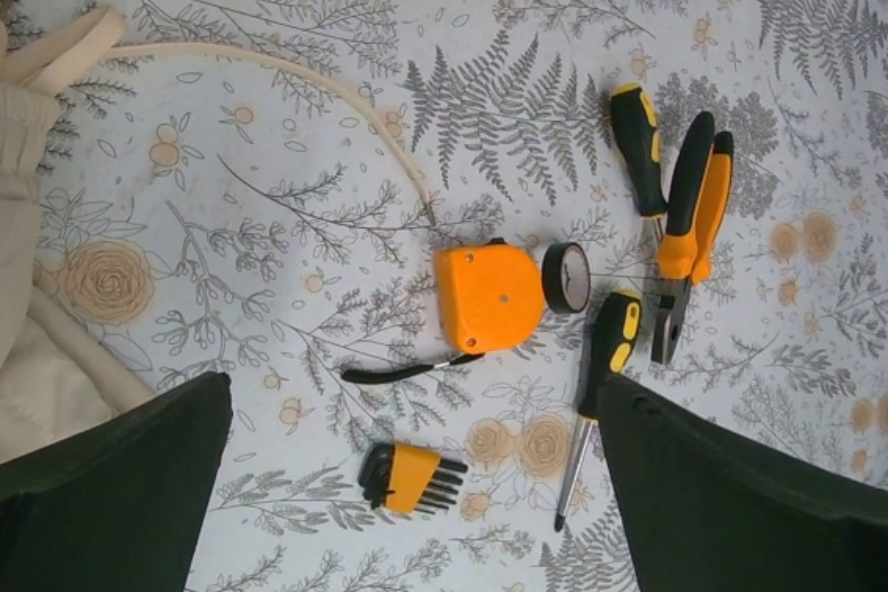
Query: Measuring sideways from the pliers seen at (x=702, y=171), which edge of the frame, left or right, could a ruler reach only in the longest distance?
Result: left
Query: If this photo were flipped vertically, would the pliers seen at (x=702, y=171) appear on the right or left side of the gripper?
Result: right
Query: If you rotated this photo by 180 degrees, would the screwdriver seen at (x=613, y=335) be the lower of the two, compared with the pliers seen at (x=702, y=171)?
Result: no
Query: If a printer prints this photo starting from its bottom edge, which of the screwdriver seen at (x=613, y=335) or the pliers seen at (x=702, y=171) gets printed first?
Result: the screwdriver
